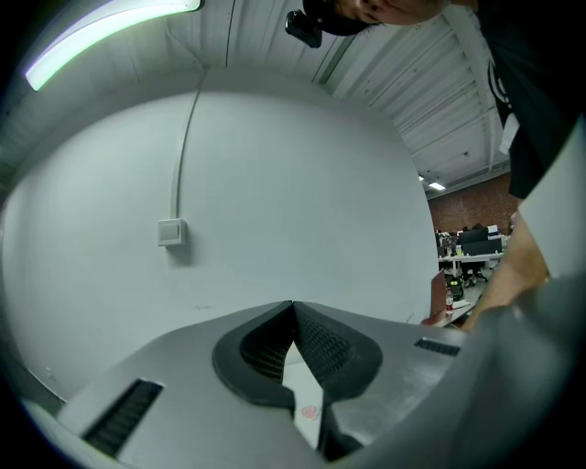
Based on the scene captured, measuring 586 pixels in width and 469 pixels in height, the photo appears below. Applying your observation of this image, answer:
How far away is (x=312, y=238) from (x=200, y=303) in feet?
1.642

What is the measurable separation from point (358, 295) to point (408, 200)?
3.133ft

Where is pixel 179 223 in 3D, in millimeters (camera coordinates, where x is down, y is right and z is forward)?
(-42, -383, 389)

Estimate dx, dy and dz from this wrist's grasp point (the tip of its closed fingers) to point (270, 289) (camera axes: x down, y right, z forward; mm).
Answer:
(150, -91, 384)

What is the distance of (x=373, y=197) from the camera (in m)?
0.773

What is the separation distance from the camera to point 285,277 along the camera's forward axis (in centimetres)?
52.0

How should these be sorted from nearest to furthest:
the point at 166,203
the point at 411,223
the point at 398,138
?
the point at 166,203 → the point at 411,223 → the point at 398,138

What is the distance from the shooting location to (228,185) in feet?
1.649

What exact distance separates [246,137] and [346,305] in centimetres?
92.1

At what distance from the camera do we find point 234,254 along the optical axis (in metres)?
0.474

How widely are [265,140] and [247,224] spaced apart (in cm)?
42.9

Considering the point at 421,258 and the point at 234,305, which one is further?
the point at 421,258

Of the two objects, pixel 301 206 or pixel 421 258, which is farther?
pixel 421 258

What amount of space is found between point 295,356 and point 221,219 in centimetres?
62.5

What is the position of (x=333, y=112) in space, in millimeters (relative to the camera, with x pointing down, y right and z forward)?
(-934, 308, 821)

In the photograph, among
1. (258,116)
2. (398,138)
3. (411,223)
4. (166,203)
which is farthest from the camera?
(398,138)

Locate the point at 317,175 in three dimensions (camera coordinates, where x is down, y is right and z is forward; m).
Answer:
(-0.299, 0.121, 0.651)

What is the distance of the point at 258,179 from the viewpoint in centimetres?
54.8

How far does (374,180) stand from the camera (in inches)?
31.88

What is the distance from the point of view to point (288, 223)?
560mm

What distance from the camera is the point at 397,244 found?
80.2 centimetres

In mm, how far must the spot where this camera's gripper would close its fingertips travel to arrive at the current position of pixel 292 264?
432

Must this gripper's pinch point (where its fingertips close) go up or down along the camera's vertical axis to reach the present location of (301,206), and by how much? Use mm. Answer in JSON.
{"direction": "up", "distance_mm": 180}

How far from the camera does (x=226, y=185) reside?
0.501 m

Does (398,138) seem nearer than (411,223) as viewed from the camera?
No

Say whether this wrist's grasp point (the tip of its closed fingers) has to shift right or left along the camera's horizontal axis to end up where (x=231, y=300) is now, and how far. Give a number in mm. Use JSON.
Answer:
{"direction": "left", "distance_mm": 227}

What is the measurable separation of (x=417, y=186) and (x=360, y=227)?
1131 mm
